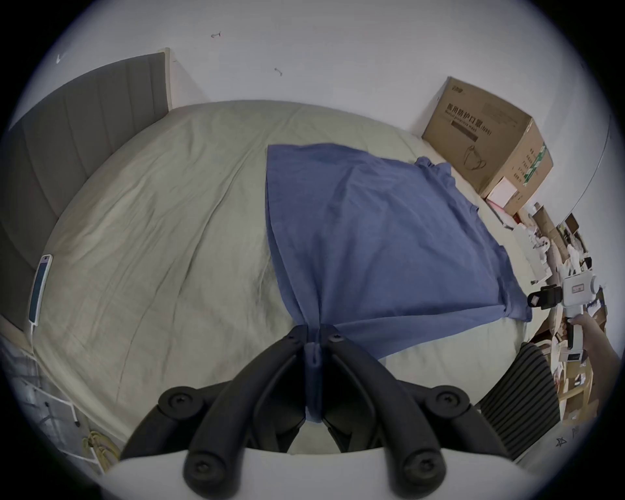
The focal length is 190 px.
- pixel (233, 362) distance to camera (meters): 0.14
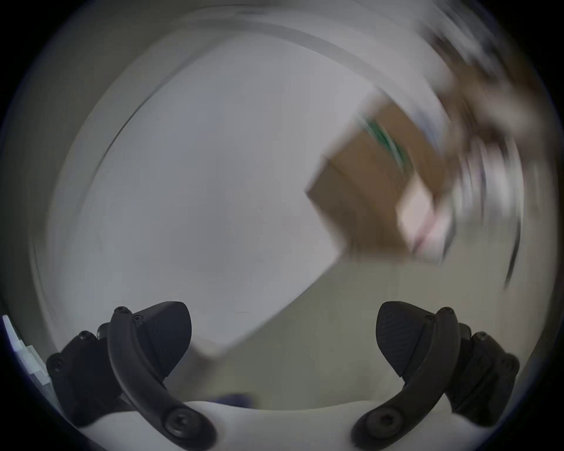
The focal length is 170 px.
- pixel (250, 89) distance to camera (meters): 1.16
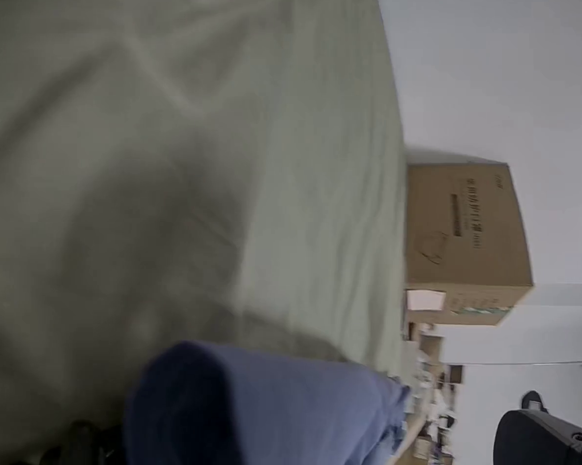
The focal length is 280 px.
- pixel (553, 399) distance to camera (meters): 1.84
